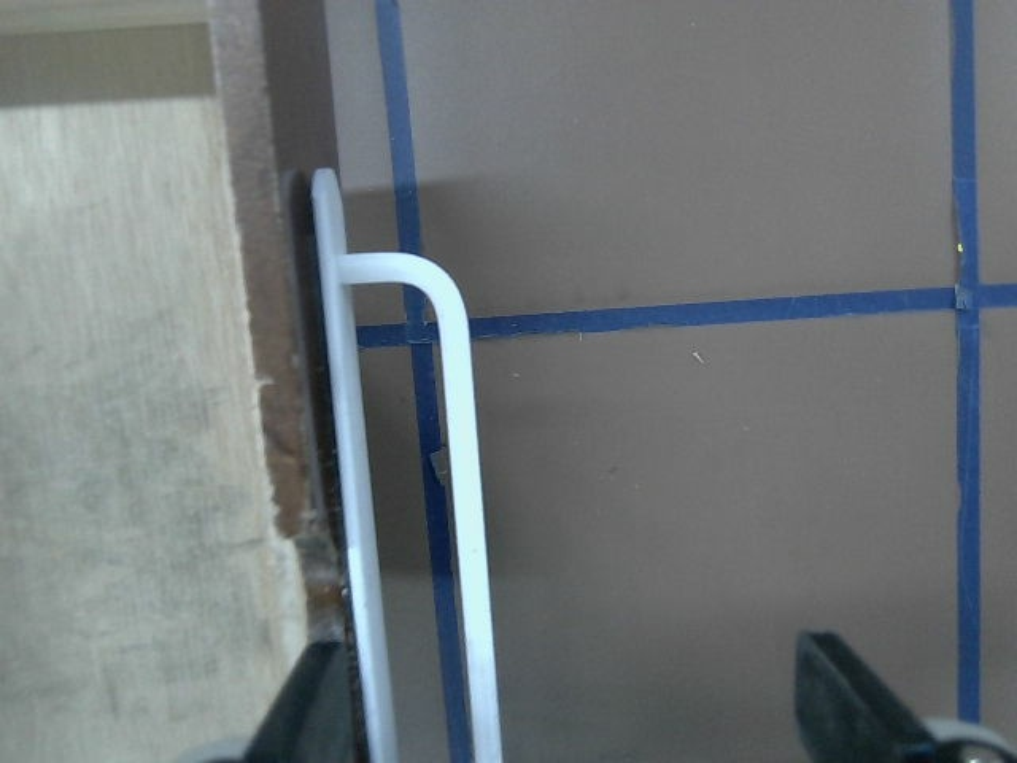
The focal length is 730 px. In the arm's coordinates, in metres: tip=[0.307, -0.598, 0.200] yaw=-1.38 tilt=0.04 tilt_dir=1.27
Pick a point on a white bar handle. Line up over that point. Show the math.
White bar handle: pixel (344, 271)
Going straight down, the gripper lands at: (553, 473)
Offset right in the picture ≈ -0.046 m
Offset up in the picture ≈ 0.083 m
Picture right, in the arm's axes = (cos(yaw), sin(yaw)) = (cos(-1.38), sin(-1.38)) = (0.190, -0.982)
Picture up, in the arm's axes = (-sin(yaw), cos(yaw)) = (0.982, 0.190)
Move = offset right · picture right + offset up · picture up = -0.046 · (0.190, -0.982) + 0.083 · (0.982, 0.190) = (0.073, 0.061) m
Goal = tip + move = (0.307, -0.598) + (0.073, 0.061) = (0.380, -0.537) m
Length of the move = √(0.073² + 0.061²) = 0.095 m
Lined up before moving (within 0.02 m)? 0.095 ≥ 0.02, so no
